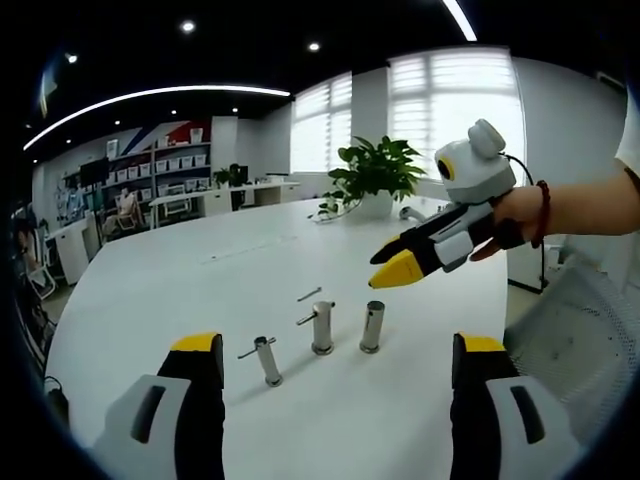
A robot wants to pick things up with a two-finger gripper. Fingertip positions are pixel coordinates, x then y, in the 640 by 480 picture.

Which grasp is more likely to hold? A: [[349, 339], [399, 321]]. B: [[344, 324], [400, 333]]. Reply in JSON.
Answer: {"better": "B", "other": "blocked"}

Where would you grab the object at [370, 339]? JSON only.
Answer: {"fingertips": [[355, 324], [390, 328]]}

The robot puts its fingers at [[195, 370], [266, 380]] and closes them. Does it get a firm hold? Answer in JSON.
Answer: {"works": false, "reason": "slips"}

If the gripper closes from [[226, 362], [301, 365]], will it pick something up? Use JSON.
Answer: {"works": true}

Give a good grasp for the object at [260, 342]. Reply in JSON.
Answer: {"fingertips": [[232, 368], [293, 358]]}

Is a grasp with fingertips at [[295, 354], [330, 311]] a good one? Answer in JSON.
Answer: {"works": true}

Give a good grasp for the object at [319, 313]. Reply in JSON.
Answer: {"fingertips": [[302, 317], [339, 342]]}

